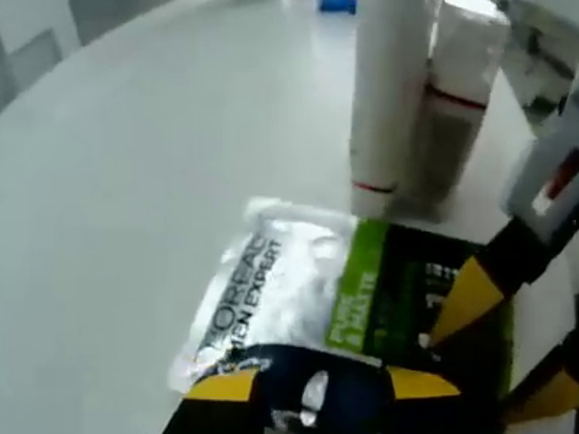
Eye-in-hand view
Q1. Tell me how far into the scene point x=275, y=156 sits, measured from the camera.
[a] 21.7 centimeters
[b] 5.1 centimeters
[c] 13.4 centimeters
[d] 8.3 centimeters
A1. [a] 21.7 centimeters

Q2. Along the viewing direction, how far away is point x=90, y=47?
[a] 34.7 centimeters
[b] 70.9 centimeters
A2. [b] 70.9 centimeters

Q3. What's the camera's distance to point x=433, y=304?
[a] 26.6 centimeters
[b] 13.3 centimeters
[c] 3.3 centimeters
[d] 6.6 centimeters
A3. [b] 13.3 centimeters

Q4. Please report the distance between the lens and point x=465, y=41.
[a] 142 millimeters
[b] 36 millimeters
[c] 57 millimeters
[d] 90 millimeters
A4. [d] 90 millimeters

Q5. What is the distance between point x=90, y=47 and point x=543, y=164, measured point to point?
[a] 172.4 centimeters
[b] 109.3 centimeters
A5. [b] 109.3 centimeters

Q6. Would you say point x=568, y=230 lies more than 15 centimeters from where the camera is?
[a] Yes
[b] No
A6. [b] No

